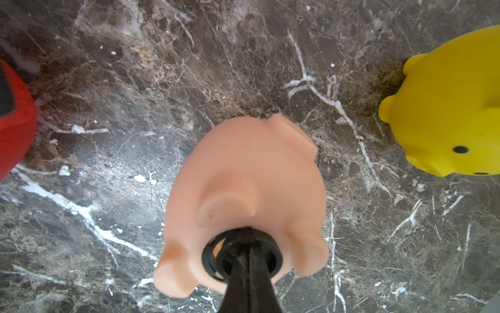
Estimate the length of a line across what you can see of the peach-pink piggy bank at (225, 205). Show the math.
Real size ≈ 9.6 cm
Edge pixels: (166, 210), (325, 198)
Size in pixels = sqrt((325 - 166)^2 + (210 - 198)^2) = 159 px
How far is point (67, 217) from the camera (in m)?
0.169
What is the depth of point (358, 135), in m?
0.203
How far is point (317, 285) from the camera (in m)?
0.242
